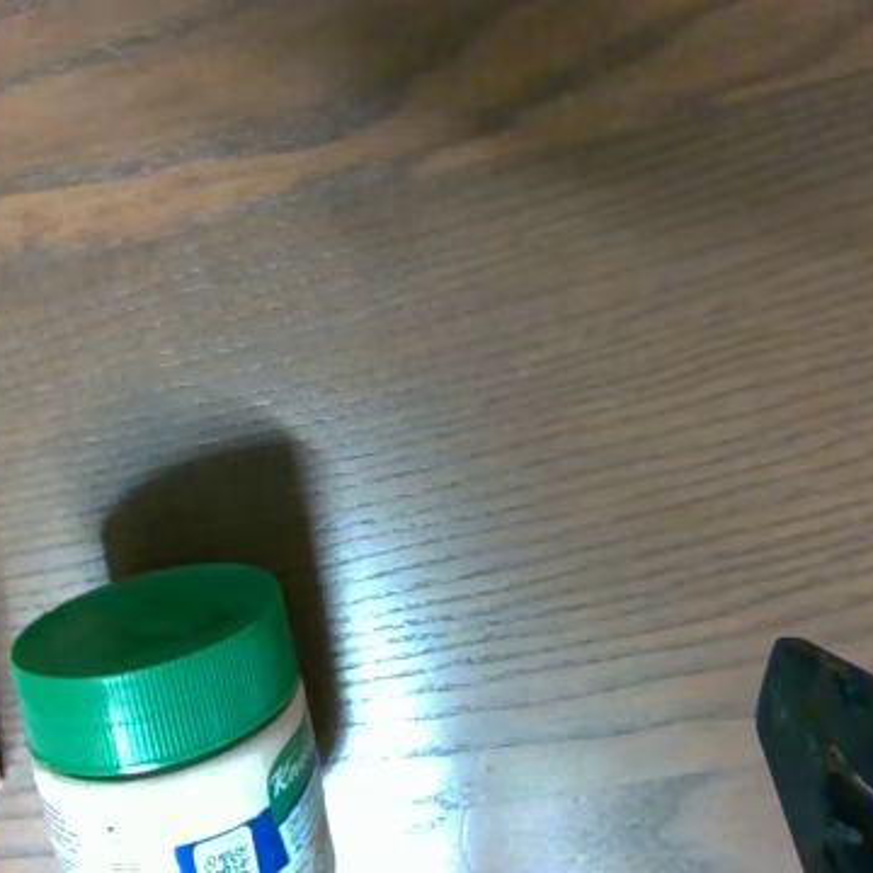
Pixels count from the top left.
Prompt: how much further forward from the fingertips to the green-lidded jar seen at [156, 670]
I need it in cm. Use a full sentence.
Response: The forward offset of the green-lidded jar seen at [156, 670] from the gripper's fingertips along the gripper's pointing direction is 5.2 cm.

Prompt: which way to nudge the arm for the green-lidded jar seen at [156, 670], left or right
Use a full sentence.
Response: With the gripper as reference, the green-lidded jar seen at [156, 670] sits to the left.

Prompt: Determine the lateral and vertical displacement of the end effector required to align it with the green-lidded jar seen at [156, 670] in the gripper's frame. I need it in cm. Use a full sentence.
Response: The in-plane displacement from the gripper axis to the green-lidded jar seen at [156, 670] amounts to 3.9 cm to the left and 3.8 cm down.

